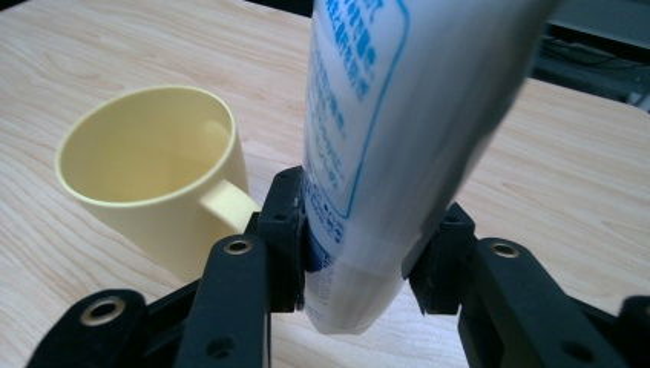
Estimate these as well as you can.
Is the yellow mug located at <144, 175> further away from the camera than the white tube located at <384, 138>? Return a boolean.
True
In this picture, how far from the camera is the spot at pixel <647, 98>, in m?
Approximately 1.302 m.
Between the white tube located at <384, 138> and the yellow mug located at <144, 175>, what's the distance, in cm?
Approximately 20.7 cm.
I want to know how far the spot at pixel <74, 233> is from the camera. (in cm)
Approximately 24.6 cm.
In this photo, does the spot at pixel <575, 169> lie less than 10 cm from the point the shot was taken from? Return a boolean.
False
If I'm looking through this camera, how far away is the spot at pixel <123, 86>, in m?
Approximately 0.357 m.
